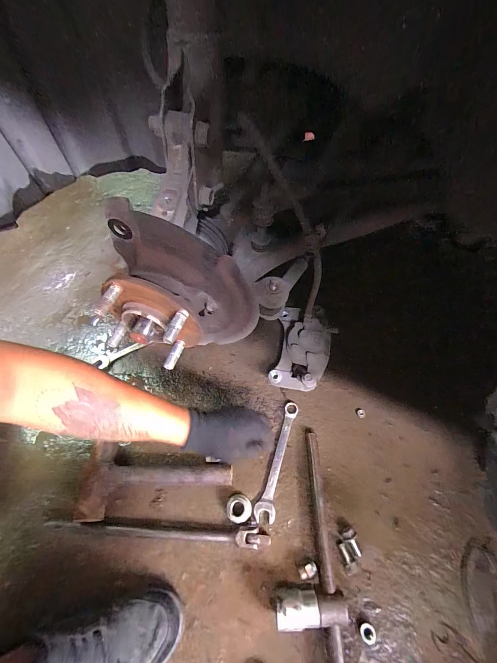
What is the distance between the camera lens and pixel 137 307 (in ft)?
0.972

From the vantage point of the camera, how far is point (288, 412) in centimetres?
55.6

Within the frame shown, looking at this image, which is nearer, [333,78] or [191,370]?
[333,78]

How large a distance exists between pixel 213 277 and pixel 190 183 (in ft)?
0.327

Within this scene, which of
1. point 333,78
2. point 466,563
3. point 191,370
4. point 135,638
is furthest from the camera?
point 191,370

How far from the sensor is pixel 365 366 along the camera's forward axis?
58.9cm

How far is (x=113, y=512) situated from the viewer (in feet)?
1.598

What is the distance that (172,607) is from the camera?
395 millimetres

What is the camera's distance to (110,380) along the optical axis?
0.352 metres

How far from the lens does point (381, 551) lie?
43.5 cm

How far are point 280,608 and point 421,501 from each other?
271mm

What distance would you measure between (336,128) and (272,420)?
467 millimetres

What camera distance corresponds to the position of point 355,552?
429 mm

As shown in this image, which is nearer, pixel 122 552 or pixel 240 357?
pixel 122 552

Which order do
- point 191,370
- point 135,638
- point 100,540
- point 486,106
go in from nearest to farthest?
point 486,106, point 135,638, point 100,540, point 191,370

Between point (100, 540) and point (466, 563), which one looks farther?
point (100, 540)

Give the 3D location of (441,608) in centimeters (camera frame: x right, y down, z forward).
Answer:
(26.7, 38.3, 39.1)

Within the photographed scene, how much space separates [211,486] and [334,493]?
213 mm

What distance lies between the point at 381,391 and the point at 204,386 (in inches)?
14.29

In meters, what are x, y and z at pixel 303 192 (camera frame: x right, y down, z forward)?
(0.078, -0.197, 0.403)

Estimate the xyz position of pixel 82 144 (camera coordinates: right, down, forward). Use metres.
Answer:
(-0.294, -0.331, 0.502)

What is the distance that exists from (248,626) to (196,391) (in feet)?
1.199

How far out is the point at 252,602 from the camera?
0.414 meters
